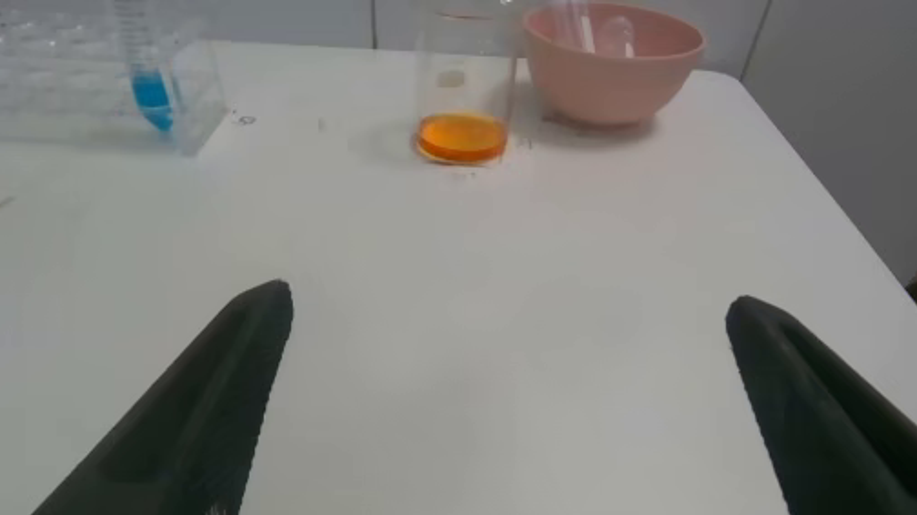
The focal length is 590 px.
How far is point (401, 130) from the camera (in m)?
0.491
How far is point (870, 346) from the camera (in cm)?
32.8
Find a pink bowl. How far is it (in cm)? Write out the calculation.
Pixel: (603, 90)
Opposite edges: (528, 63), (697, 63)
Size in the image = 697 − 528 = 169 px
Actual size ≈ 13.0 cm
Distance = focal length × actual size / size in the image = 590 × 13.0 / 169 = 45.4 cm
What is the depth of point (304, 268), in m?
0.354
